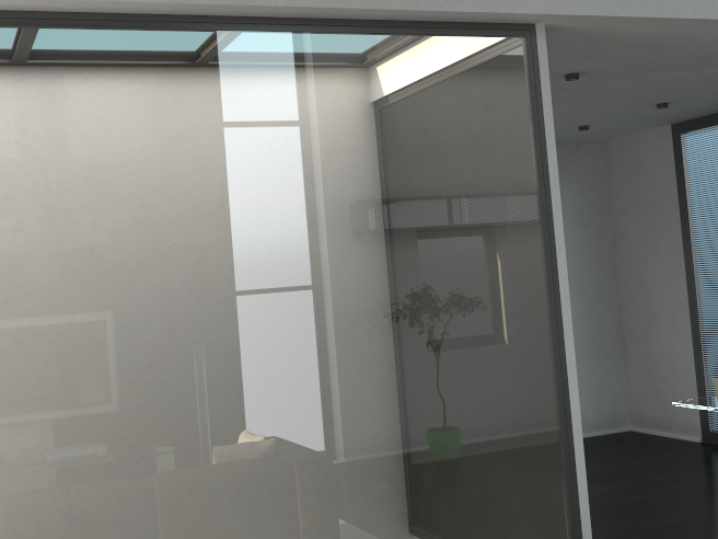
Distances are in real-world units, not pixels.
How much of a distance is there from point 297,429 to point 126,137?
1351 millimetres

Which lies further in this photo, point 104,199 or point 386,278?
point 386,278

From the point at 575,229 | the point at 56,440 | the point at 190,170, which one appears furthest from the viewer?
the point at 575,229

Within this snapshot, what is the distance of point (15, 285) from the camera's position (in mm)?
3514

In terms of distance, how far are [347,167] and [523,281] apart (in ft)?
3.21

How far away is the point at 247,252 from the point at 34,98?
1017mm

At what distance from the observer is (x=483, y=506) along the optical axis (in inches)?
169

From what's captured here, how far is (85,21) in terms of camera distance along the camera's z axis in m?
3.65

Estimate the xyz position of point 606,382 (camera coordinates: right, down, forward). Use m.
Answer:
(2.28, 1.04, 9.17)

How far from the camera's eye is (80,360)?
11.8ft

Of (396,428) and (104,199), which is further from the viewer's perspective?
(396,428)

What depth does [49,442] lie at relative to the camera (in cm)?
354

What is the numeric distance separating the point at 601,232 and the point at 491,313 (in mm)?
5197

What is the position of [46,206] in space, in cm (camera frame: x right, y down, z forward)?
(-117, -24, 357)

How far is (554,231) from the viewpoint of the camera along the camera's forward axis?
4488mm

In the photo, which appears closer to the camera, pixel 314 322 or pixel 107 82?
pixel 107 82

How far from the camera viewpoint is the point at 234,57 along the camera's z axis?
12.8 feet

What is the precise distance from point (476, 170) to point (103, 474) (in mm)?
2044

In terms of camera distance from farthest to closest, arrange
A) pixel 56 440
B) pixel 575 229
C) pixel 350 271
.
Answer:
1. pixel 575 229
2. pixel 350 271
3. pixel 56 440

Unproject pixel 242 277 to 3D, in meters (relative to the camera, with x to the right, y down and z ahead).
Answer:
(-0.47, 0.03, 3.87)

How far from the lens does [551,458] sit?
4.43 m

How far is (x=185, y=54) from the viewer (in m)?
3.81

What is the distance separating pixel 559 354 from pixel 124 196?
6.82ft
